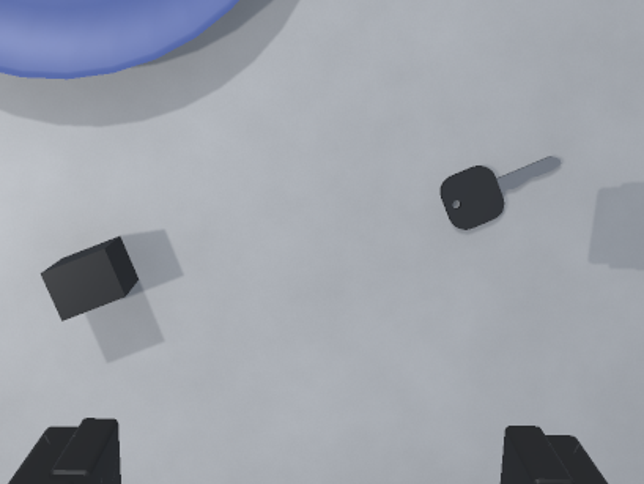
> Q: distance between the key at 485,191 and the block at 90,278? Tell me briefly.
roughly 17.8cm
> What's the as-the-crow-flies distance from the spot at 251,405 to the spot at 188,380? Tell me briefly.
Around 3.2cm.
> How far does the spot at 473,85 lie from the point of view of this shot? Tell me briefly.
Close to 33.9cm.
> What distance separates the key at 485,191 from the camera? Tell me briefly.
34.4cm.
